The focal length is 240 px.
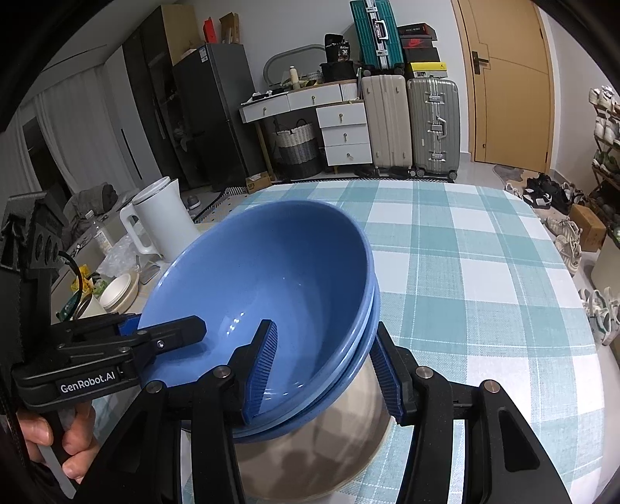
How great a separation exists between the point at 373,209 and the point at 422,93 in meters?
1.859

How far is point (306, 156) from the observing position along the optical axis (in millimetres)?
2275

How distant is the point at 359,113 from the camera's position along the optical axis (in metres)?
1.816

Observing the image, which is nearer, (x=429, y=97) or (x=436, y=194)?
(x=436, y=194)

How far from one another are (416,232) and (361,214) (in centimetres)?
13.3

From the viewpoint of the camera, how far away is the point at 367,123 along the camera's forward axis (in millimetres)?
1882

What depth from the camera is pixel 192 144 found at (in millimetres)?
2442

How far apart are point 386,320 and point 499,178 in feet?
8.349

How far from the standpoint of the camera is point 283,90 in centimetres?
184.8

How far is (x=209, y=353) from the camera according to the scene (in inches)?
6.12

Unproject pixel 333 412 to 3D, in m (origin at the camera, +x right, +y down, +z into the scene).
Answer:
(0.013, 0.140, 0.199)

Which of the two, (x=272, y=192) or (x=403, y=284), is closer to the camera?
(x=403, y=284)

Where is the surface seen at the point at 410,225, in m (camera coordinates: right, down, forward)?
(0.179, -0.083, 0.442)

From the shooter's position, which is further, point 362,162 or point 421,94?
point 362,162

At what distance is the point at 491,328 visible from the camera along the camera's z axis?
243mm

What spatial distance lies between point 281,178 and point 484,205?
238.2 centimetres

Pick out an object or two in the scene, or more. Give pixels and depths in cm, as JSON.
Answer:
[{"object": "beige-grey round plate", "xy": [317, 457], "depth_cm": 16.9}, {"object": "teal-and-white checked cloth", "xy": [484, 271], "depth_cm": 31.5}, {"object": "white electric kettle", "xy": [163, 216], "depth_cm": 61.9}]

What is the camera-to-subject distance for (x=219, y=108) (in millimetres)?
1931
